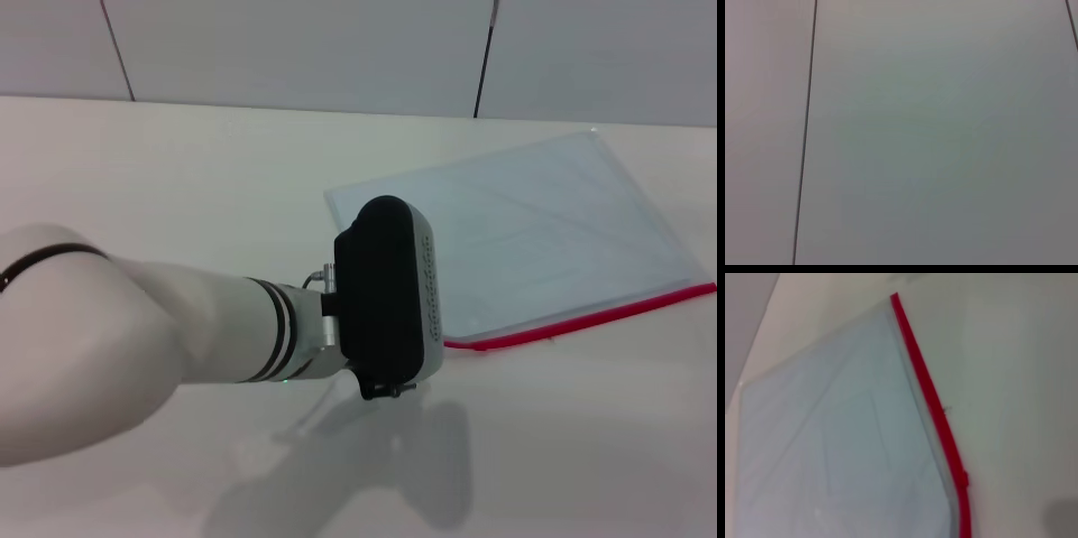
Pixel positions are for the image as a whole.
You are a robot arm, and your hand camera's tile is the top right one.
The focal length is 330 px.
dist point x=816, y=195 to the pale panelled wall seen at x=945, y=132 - 16.4 centimetres
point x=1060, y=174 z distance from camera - 35.9 centimetres
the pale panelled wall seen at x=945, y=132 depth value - 38.4 centimetres
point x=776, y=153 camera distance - 40.5 centimetres
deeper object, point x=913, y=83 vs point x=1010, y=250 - point x=913, y=83
